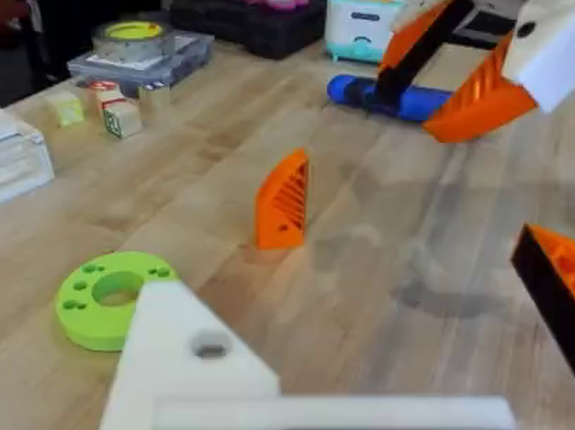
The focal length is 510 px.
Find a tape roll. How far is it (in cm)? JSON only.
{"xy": [133, 41], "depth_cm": 68.9}
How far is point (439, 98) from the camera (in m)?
0.611
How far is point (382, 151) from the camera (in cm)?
58.9
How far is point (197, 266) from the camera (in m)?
0.425
